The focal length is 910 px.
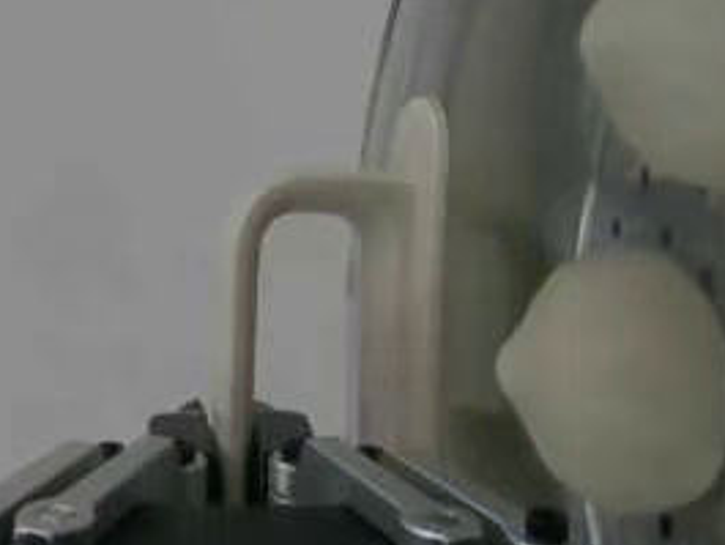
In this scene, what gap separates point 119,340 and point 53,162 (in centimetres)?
10.1

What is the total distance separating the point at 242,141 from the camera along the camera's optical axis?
0.49 meters

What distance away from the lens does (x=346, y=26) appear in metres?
0.51

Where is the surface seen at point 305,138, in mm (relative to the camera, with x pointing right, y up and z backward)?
(-33, 74, -497)

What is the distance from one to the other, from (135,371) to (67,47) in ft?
0.58

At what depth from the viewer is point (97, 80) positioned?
0.47m

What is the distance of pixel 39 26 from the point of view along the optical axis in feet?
1.52

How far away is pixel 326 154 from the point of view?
0.50m

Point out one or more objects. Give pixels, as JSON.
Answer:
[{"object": "handle", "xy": [247, 308]}]

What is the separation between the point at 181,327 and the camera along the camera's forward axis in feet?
1.55

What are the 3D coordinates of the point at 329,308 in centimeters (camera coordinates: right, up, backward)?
(-1.9, -1.8, -48.9)

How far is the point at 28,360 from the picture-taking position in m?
0.45

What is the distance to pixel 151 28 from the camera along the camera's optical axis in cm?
48.0
